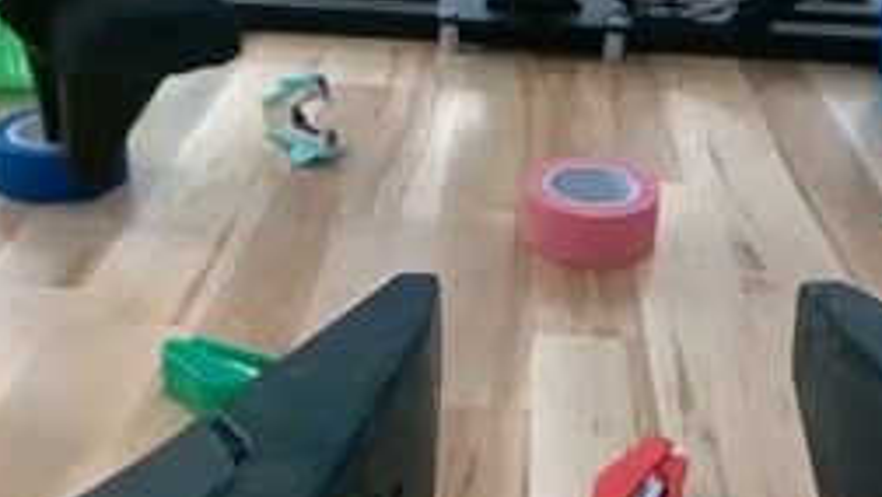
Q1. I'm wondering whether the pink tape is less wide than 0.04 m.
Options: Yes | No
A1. No

